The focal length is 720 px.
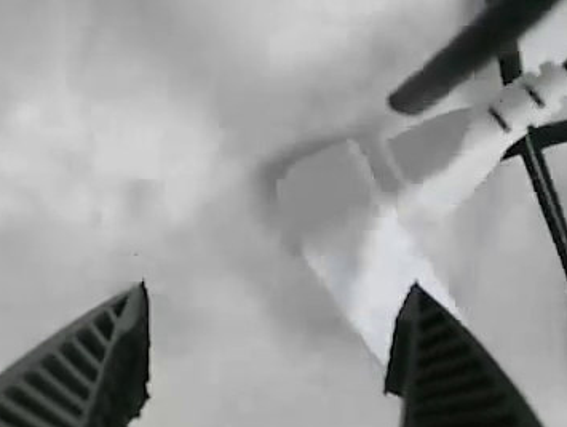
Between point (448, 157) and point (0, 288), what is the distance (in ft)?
0.41

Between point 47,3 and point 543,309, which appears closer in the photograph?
point 47,3

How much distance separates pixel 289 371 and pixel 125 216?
0.07 metres

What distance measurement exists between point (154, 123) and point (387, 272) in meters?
0.07

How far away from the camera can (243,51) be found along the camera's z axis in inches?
6.48

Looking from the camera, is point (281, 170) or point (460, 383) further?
point (281, 170)

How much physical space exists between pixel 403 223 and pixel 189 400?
9.0 centimetres

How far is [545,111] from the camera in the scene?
0.16 metres

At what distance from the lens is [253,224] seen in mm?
188

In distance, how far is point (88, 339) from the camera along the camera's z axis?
0.373 ft

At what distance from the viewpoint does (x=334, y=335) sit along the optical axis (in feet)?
0.68

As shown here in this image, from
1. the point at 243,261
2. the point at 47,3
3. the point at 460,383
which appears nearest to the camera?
the point at 460,383

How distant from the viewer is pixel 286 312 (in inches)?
7.97

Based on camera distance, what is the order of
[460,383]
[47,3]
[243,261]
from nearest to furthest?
[460,383] < [47,3] < [243,261]

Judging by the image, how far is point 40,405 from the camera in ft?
0.32

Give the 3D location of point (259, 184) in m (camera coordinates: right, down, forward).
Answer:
(-0.006, -0.007, 0.182)

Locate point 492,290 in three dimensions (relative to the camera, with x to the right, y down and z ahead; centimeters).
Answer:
(5.5, 2.0, 20.0)

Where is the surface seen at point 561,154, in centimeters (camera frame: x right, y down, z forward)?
(6.5, -1.4, 18.1)

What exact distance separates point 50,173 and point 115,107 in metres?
0.03

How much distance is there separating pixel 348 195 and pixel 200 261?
4.6cm

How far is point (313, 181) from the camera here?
174mm

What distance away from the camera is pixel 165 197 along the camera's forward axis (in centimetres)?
18.3

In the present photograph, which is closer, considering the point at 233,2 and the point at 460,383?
the point at 460,383
